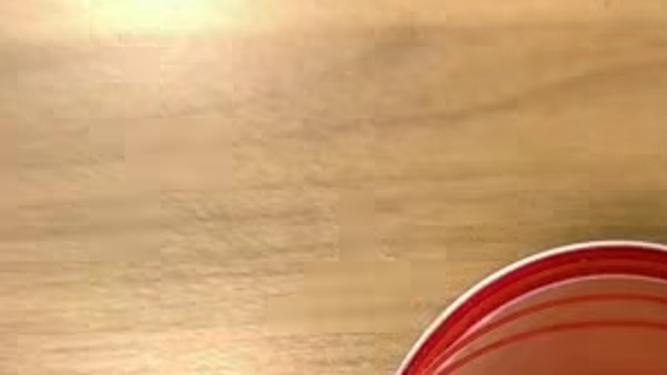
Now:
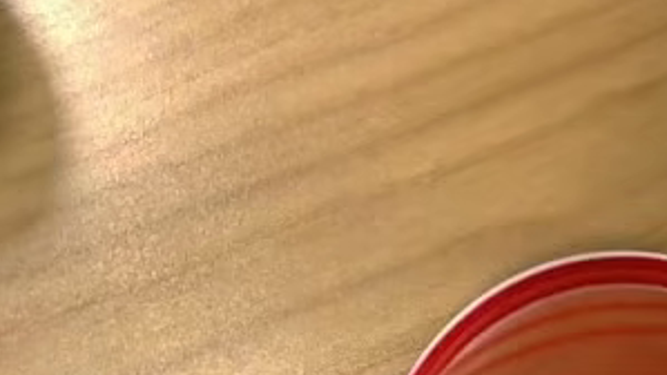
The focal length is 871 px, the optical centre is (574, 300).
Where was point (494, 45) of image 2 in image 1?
out of view
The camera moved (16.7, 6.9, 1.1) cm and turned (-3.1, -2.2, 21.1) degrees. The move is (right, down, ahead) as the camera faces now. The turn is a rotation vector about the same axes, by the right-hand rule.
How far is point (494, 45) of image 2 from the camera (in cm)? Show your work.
In image 1: out of view, so can't triangulate
Depth by eye ≈ 17.0 cm
